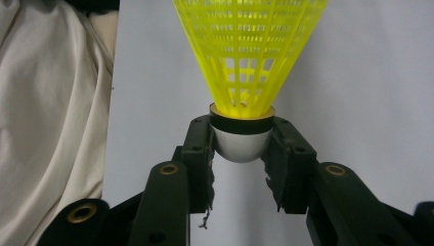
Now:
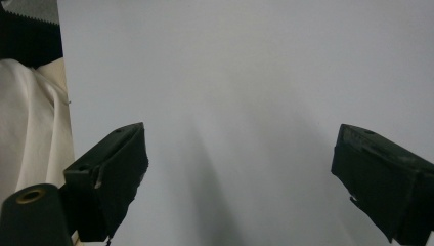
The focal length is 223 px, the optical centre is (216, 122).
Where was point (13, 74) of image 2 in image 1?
[67, 26]
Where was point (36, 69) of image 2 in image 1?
[87, 16]
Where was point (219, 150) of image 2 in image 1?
[234, 190]
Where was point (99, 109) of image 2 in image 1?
[139, 105]
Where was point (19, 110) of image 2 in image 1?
[67, 73]
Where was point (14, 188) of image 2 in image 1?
[53, 151]
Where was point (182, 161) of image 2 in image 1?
hidden
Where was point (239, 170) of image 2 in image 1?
[244, 216]
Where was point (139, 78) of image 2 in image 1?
[183, 84]
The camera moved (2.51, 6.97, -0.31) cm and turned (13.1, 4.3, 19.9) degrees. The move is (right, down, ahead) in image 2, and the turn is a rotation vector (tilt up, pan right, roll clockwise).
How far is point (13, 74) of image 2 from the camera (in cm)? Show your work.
Same point in image 1: (67, 26)
Lens distortion: small
Without the rotation = (67, 26) rotated by (-13.1, -4.3, -19.9) degrees = (33, 136)
Parallax in y = 136 - 74 = 62 px
Pixels from centre = 136 - 122 = 14 px
Depth = (focal length × move down - pixels from centre × move ahead) / parallax = (223 × 6.97 - 14 × (-0.31)) / 62 = (1554.31 - (-4.34)) / 62 = 1558.65 / 62 = 25.1 cm
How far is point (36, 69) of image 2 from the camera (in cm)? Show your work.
Same point in image 1: (87, 16)
Lens distortion: small
Without the rotation = (87, 16) rotated by (-13.1, -4.3, -19.9) degrees = (52, 120)
Parallax in y = 120 - 69 = 51 px
Pixels from centre = 120 - 122 = -2 px
Depth = (focal length × move down - pixels from centre × move ahead) / parallax = (223 × 6.97 - (-2) × (-0.31)) / 51 = (1554.31 - 0.62) / 51 = 1553.69 / 51 = 30.5 cm
